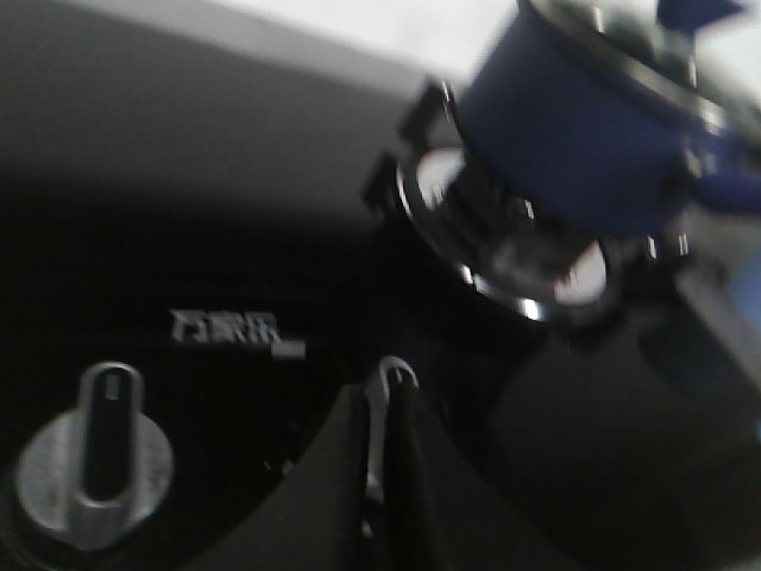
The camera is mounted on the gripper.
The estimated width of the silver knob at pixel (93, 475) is 0.041 m.
